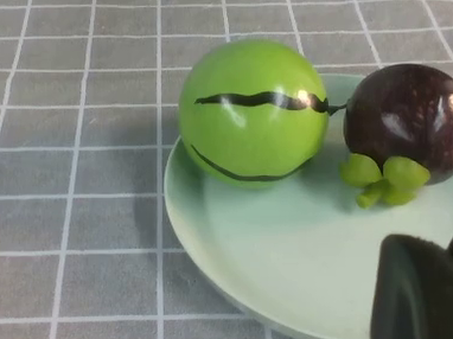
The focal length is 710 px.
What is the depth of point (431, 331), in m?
0.08
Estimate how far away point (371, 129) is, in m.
0.37
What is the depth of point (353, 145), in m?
0.38
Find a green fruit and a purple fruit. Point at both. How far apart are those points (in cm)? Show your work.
Green fruit: at (250, 128), depth ≈ 35.8 cm
Purple fruit: at (413, 126), depth ≈ 35.6 cm
Difference across the image ≈ 8.0 cm
Depth difference = 35.8 - 35.6 = 0.2 cm
Total distance = √(difference across the image² + depth difference²) = √(8.0² + 0.2²) = 8.0 cm
